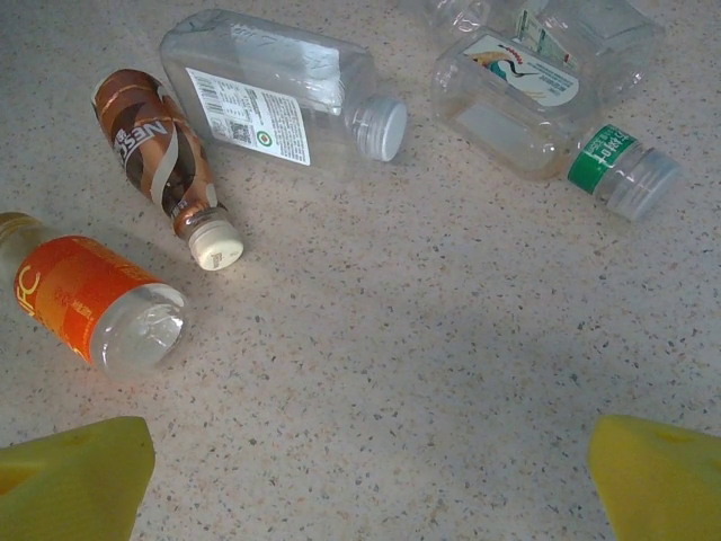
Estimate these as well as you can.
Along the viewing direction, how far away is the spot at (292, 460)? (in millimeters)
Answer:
Roughly 237 mm.
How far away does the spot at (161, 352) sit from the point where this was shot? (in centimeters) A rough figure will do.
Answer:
Roughly 26 cm.
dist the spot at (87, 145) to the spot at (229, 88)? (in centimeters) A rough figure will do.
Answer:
Roughly 17 cm.
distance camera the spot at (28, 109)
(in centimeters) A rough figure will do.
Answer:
Roughly 41 cm.
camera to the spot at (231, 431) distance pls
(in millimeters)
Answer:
Roughly 248 mm.
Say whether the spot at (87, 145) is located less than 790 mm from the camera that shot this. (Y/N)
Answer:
Y.
